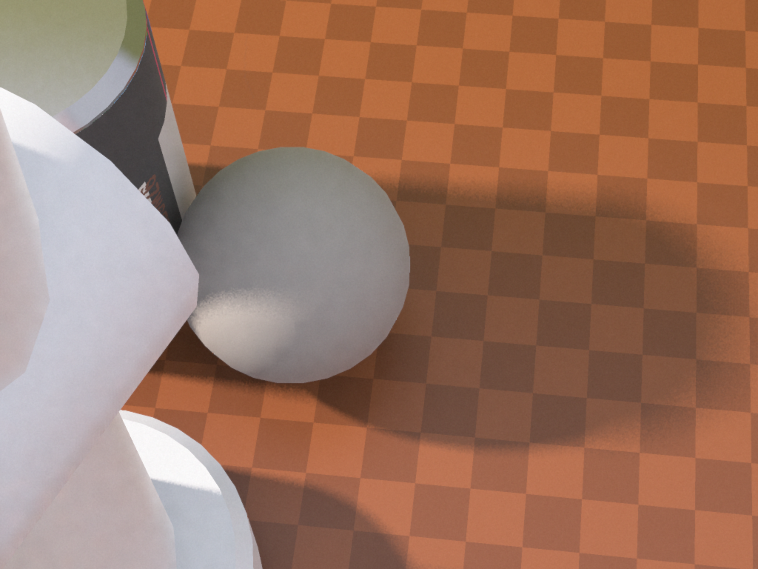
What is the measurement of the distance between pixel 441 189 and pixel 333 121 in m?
0.045

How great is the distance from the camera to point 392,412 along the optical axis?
413 mm

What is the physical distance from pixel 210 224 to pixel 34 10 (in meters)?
0.071

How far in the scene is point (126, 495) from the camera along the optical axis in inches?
11.83

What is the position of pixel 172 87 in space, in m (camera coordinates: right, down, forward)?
(-0.069, -0.066, 0.474)

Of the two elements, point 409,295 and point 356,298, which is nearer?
point 356,298

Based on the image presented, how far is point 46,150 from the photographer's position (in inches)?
9.22

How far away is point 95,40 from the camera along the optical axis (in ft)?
1.128

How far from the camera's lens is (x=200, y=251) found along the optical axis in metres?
0.376

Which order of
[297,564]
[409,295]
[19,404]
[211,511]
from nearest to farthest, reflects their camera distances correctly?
[19,404]
[211,511]
[297,564]
[409,295]

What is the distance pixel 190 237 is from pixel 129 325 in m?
0.138

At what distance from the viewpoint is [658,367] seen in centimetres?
41.7

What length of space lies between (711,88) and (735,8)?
1.41 inches

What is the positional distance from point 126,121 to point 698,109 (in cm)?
20.2

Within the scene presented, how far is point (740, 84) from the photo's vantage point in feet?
1.530

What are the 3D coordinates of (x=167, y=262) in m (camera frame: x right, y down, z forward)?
(-0.037, -0.004, 0.248)

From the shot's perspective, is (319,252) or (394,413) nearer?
(319,252)

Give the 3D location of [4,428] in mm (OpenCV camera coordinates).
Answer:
(-60, 23, 226)

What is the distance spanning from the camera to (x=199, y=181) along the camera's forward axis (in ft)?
1.494

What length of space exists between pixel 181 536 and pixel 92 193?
0.147 m

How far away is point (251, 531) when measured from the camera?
0.370 m

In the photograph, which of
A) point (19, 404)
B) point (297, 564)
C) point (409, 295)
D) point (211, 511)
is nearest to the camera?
point (19, 404)
